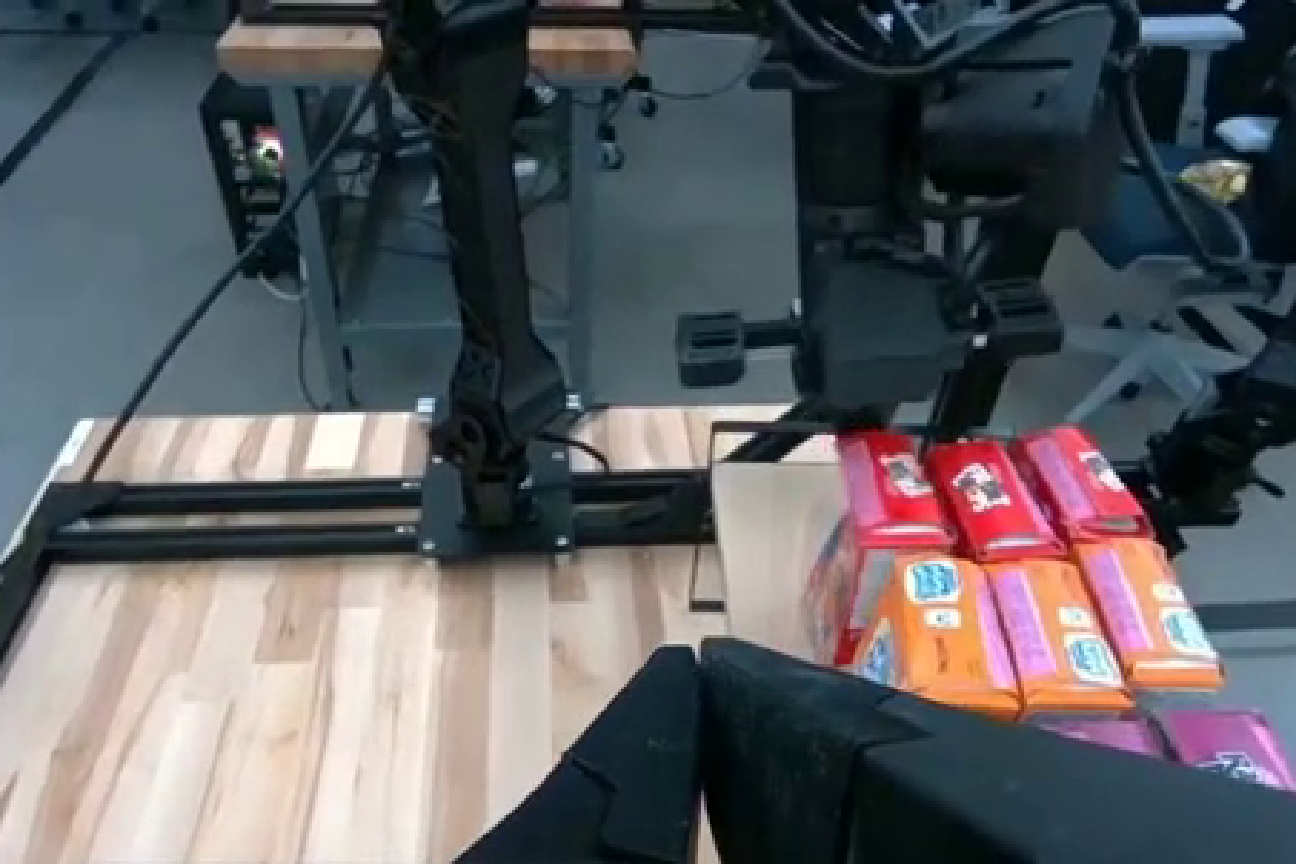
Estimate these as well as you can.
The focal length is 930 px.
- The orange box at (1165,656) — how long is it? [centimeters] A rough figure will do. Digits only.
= 7
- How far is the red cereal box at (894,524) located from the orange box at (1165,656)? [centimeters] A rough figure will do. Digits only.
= 12
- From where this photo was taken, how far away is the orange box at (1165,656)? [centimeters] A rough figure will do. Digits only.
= 37
